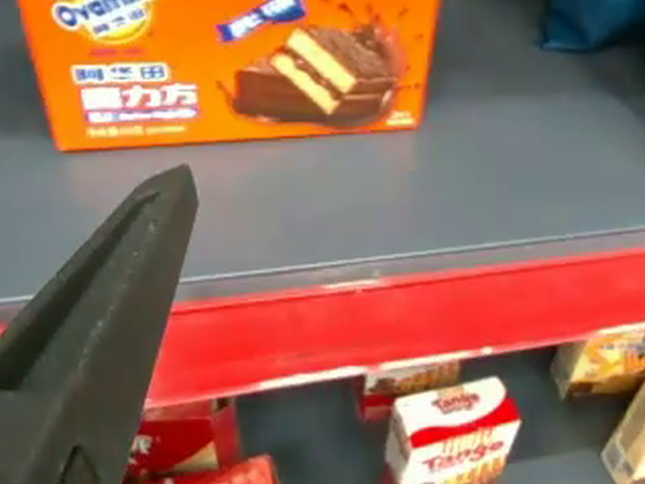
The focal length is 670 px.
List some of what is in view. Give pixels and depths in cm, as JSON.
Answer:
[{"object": "orange cardboard box", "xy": [226, 19], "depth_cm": 29.4}]

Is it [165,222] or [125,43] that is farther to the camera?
[125,43]

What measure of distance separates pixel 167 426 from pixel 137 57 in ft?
1.146

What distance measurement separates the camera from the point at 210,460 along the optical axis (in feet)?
1.915

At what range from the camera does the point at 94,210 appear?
29.8cm

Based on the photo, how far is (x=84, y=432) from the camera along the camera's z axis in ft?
0.280

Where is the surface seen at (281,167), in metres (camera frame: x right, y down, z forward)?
(-0.018, -0.036, 0.322)

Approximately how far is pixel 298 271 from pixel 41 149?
0.144m

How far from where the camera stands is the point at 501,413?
535 millimetres

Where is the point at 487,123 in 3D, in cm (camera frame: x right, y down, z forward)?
(9.1, -6.5, 35.5)

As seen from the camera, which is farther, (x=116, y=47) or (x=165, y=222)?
(x=116, y=47)

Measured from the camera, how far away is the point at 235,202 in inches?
11.92

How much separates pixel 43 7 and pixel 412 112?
0.171 meters

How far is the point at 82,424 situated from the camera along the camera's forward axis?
0.277 ft

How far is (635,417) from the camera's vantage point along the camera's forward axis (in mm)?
585

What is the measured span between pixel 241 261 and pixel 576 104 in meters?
0.222

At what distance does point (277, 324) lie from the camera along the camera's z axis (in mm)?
273

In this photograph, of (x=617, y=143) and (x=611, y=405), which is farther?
(x=611, y=405)
